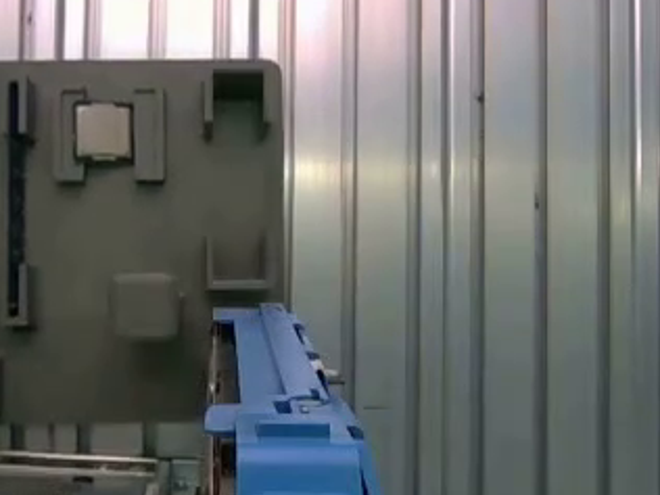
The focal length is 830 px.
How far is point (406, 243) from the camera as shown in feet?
1.716

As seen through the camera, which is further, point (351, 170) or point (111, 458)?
point (351, 170)

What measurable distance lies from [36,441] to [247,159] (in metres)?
0.212

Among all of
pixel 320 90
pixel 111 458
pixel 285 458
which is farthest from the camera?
pixel 320 90

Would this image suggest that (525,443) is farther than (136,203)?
Yes

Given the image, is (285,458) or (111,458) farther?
(111,458)

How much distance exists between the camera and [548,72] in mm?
545

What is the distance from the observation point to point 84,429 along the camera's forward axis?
1.582 feet

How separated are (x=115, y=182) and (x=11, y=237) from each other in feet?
0.228

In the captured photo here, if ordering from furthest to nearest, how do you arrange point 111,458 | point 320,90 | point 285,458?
point 320,90
point 111,458
point 285,458

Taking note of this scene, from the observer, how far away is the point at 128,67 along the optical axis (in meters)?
0.495

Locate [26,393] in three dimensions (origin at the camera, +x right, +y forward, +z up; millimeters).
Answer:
(-181, 473, -87)

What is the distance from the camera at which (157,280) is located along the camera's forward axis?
0.354 meters

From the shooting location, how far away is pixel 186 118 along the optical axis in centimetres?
49.8

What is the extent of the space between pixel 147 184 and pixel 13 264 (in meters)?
0.092

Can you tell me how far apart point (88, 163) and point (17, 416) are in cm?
15.7

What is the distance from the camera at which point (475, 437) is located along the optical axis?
0.521 metres

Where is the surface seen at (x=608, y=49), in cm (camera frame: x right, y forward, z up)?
(17.4, 55.3, 12.5)

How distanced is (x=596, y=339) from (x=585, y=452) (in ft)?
0.230

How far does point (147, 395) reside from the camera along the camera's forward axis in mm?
485

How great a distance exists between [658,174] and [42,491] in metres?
0.416

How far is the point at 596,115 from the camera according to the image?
1.798 feet

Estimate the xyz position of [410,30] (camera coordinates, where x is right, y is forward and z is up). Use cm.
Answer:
(4.9, 53.6, 13.6)
